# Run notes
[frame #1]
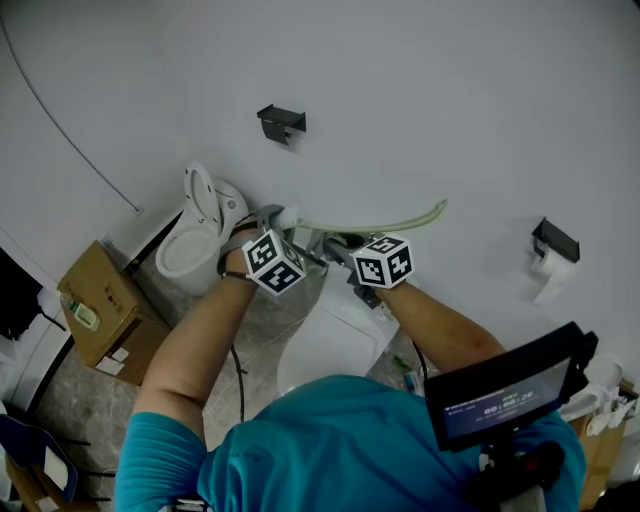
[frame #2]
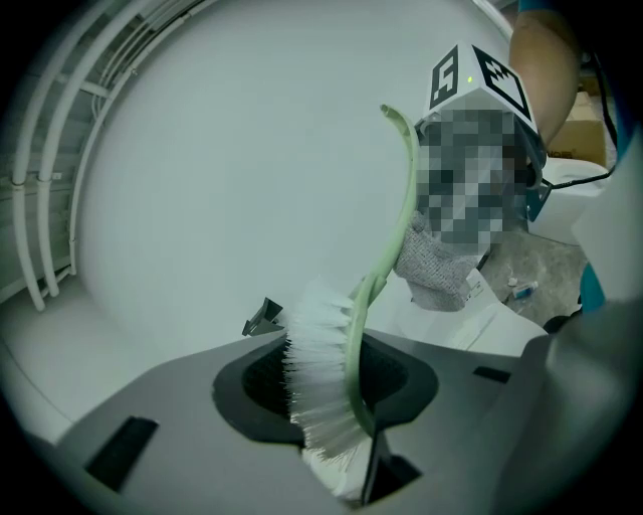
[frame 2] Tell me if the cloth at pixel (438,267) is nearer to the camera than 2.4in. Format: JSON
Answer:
{"estimate": false}
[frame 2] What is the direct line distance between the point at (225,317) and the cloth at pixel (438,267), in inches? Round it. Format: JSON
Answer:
{"estimate_in": 34}
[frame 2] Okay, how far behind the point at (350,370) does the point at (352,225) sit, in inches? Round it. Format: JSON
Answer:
{"estimate_in": 21}
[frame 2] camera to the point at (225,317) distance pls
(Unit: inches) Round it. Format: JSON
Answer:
{"estimate_in": 26}
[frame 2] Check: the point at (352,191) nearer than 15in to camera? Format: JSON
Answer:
{"estimate": false}
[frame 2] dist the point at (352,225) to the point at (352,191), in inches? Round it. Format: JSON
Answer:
{"estimate_in": 5}
